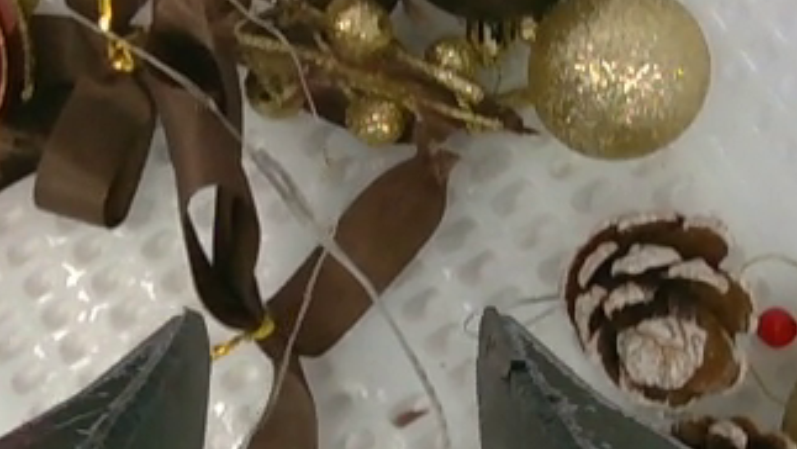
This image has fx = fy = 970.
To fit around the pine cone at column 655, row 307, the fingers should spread 3 centimeters.
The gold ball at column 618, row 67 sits 20 centimeters from the camera.
